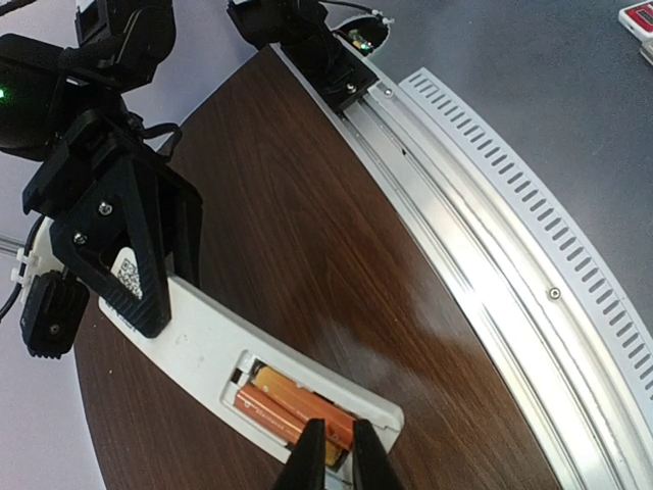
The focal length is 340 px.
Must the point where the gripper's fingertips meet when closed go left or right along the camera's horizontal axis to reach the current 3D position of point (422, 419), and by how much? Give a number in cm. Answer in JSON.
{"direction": "right", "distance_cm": 7.5}

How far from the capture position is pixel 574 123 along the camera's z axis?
0.259 meters

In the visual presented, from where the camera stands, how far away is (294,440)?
0.343 feet

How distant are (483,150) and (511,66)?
0.114m

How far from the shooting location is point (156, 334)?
12.7 centimetres

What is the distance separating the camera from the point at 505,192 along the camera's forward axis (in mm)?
281

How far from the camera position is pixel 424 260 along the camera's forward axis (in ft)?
0.998

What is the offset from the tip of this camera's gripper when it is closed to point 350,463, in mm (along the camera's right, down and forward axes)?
(4, 16, 6)

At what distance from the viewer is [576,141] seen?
256 mm

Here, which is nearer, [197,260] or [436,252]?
[197,260]

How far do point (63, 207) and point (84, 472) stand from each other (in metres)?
0.661

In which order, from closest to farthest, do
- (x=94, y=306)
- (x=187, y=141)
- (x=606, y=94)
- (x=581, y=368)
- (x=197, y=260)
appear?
(x=197, y=260) → (x=581, y=368) → (x=606, y=94) → (x=187, y=141) → (x=94, y=306)

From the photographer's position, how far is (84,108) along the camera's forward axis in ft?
0.552

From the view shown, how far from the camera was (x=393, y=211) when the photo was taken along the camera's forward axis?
12.95 inches

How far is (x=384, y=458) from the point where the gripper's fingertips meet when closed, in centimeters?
2.6

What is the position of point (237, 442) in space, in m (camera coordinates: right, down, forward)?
(-0.113, 0.216, 0.347)

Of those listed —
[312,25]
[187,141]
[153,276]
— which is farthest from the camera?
[187,141]

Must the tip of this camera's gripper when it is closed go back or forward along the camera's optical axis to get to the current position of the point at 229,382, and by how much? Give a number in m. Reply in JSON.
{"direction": "forward", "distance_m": 0.024}

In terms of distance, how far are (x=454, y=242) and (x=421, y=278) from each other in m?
0.044

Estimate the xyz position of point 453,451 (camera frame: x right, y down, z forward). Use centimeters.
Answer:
(10.1, 16.8, 25.0)

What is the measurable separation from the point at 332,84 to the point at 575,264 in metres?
0.337

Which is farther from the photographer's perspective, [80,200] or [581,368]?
[581,368]

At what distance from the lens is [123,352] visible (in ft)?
1.585

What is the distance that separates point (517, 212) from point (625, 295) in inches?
4.80

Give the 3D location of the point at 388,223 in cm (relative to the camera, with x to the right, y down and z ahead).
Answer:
(5.1, -3.1, 32.9)

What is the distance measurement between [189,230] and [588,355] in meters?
0.300

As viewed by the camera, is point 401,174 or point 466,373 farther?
point 401,174
